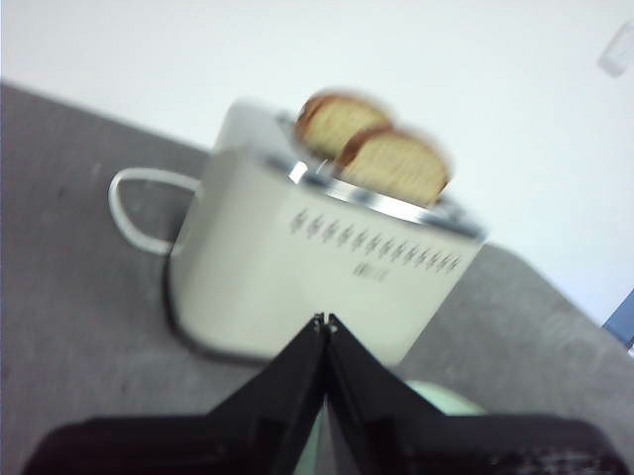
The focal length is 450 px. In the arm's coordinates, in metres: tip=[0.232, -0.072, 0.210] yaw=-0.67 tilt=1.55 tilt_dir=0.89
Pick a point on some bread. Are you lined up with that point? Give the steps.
Bread: pixel (396, 166)
Going straight down, the gripper lands: below the picture
Error right in the picture ≈ 0.053 m
Error up in the picture ≈ 0.231 m
Picture right, in the arm's axes = (cos(yaw), sin(yaw)) = (cos(-0.67), sin(-0.67)) = (0.784, -0.621)
Picture up, in the arm's axes = (-sin(yaw), cos(yaw)) = (0.621, 0.784)
Move = error right · picture right + error up · picture up = 0.053 · (0.784, -0.621) + 0.231 · (0.621, 0.784) = (0.185, 0.148) m
Goal = tip + move = (0.232, -0.072) + (0.185, 0.148) = (0.417, 0.076) m
Length of the move = √(0.185² + 0.148²) = 0.237 m
Lined up (within 0.02 m)? 0.237 ≥ 0.02, so no
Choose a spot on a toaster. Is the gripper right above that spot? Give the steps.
Toaster: pixel (327, 268)
Going straight down, the gripper lands: below the picture
Error right in the picture ≈ 0.038 m
Error up in the picture ≈ 0.203 m
Picture right, in the arm's axes = (cos(yaw), sin(yaw)) = (cos(-0.67), sin(-0.67)) = (0.784, -0.621)
Picture up, in the arm's axes = (-sin(yaw), cos(yaw)) = (0.621, 0.784)
Move = error right · picture right + error up · picture up = 0.038 · (0.784, -0.621) + 0.203 · (0.621, 0.784) = (0.156, 0.136) m
Goal = tip + move = (0.232, -0.072) + (0.156, 0.136) = (0.388, 0.064) m
Length of the move = √(0.156² + 0.136²) = 0.207 m
Lined up (within 0.02 m)? 0.207 ≥ 0.02, so no
